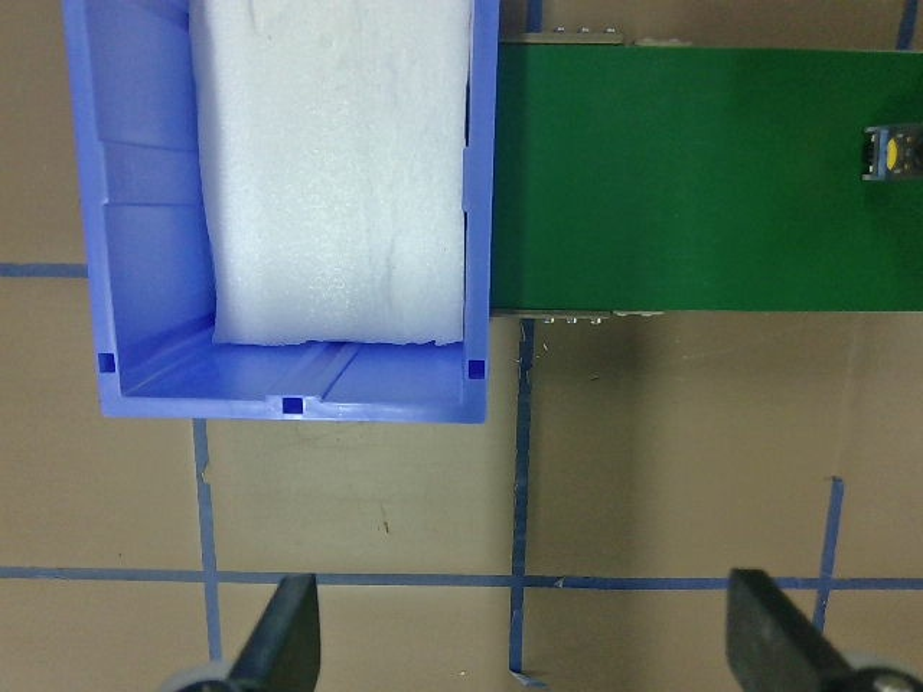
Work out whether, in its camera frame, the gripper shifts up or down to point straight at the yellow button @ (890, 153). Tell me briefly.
The gripper should go up.
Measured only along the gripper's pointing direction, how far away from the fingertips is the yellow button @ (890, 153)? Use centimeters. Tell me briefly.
Looks like 23.4 cm.
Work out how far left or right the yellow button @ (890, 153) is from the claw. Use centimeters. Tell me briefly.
Maybe 22.5 cm to the right.
